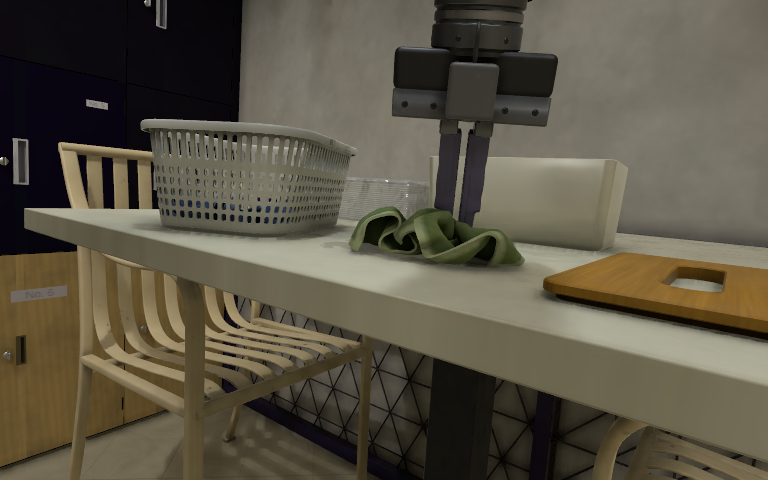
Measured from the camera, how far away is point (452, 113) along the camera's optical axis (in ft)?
1.01

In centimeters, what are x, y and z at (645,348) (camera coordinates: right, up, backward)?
(9.4, -3.9, -16.4)

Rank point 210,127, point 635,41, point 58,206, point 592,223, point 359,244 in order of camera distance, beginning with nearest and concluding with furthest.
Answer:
point 359,244 < point 210,127 < point 592,223 < point 635,41 < point 58,206

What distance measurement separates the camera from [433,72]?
0.32 meters

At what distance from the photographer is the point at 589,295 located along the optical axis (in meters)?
0.22

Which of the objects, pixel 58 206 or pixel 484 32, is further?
pixel 58 206

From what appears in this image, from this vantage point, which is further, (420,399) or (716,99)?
(420,399)

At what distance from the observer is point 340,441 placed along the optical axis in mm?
1383

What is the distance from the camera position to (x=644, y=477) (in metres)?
0.62

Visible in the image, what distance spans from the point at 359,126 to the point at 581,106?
601 millimetres

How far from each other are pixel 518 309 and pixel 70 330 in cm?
145.6

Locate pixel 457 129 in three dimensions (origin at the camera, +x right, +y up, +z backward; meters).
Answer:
(0.055, 0.083, -0.343)

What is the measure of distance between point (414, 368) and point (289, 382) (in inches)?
17.91

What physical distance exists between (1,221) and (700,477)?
1.52 meters

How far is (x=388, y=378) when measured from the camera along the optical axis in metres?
1.28

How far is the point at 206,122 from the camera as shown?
1.288 ft

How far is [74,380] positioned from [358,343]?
0.88m

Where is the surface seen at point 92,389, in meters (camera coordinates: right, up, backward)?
(-0.865, -0.443, -1.358)

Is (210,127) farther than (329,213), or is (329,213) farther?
(329,213)

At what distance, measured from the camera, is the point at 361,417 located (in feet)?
3.50

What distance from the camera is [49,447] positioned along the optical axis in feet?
4.22

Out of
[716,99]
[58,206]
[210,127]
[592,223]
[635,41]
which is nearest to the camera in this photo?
[210,127]

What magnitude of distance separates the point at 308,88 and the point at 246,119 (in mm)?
319
